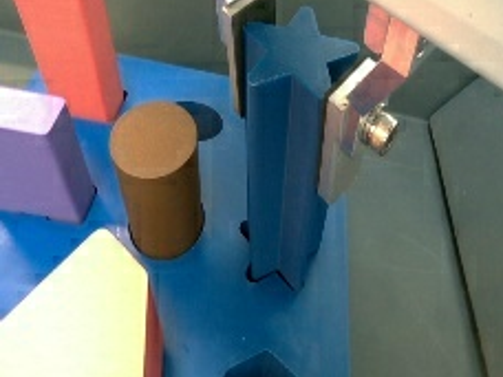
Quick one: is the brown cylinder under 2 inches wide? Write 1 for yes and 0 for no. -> 1
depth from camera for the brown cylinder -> 6.3 inches
